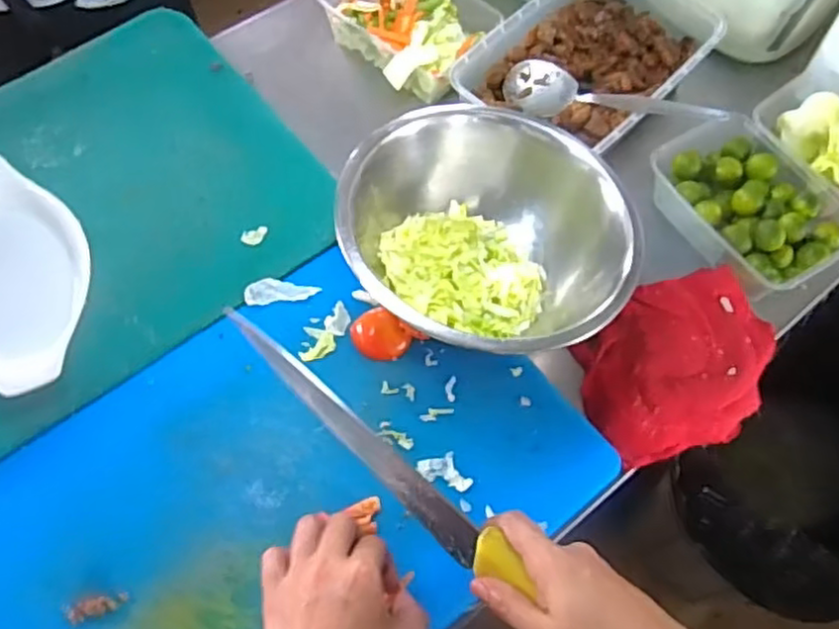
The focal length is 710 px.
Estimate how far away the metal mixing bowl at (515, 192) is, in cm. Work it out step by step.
Edges: (334, 228), (639, 228)
Actual size across the line of sight ≈ 24.2 cm
Apparent size = 639 - 334 = 305 px
Distance = focal length × actual size / apparent size = 710 × 24.2 / 305 = 56.3 cm
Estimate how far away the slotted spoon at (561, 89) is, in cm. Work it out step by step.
Edges: (519, 62), (725, 119)
Actual size across the line of sight ≈ 20.1 cm
Apparent size = √((725 - 519)² + (119 - 62)²) = 214 px
Distance = focal length × actual size / apparent size = 710 × 20.1 / 214 = 66.7 cm
